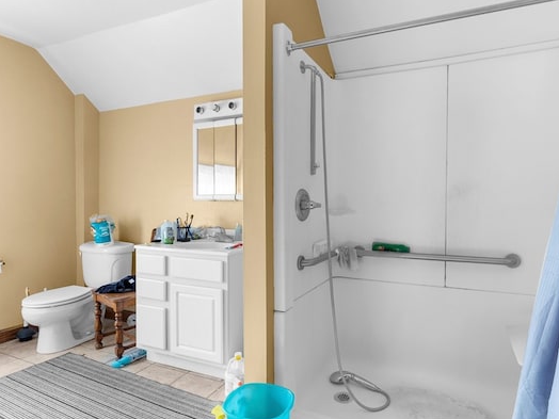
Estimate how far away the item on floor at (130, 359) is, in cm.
246.5
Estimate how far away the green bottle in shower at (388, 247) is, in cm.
189.6
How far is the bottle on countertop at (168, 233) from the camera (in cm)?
254.5
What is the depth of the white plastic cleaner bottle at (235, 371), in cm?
156.1
